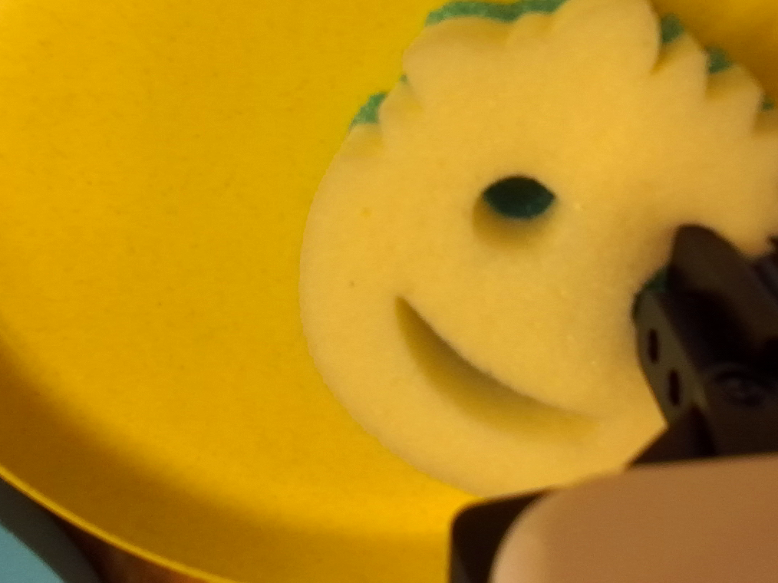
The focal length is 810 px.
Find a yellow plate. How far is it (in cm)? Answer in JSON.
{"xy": [64, 66], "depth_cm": 17.5}
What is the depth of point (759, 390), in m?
0.111
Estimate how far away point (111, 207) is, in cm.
19.3
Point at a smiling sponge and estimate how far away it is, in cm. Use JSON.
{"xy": [565, 135], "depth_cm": 13.9}
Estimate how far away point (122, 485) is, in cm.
22.8
